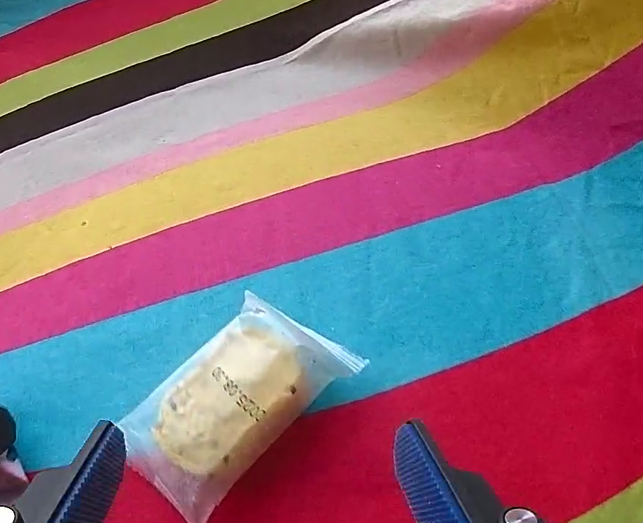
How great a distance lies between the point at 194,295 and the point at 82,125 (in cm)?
18.3

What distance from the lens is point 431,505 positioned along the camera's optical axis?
87 millimetres

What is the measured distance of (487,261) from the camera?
178mm

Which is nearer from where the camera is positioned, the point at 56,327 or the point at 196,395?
the point at 196,395

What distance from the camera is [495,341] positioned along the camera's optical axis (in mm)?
157

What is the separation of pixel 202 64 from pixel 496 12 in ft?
0.651

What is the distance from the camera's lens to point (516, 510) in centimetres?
7.3

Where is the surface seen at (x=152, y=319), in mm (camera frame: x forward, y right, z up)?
(182, -71, -24)

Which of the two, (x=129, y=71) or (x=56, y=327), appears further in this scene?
(x=129, y=71)

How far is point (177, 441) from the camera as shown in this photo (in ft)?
0.427

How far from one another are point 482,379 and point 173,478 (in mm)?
110

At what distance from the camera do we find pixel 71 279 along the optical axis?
0.667 feet

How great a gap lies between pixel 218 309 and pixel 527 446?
0.129 m

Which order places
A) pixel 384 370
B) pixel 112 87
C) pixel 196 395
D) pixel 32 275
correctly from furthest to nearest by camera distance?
pixel 112 87, pixel 32 275, pixel 384 370, pixel 196 395

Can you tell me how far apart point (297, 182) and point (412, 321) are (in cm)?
9.1

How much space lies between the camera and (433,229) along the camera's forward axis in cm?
19.1

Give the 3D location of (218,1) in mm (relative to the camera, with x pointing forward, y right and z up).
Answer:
(318, -74, 211)

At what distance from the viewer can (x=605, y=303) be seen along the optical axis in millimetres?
159

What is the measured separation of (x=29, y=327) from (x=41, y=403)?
45mm

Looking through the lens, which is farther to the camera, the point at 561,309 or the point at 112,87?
the point at 112,87

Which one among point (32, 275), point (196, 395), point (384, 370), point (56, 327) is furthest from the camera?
point (32, 275)

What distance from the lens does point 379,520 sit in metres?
0.125

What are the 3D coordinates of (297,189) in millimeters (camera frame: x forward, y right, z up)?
(215, -11, 34)
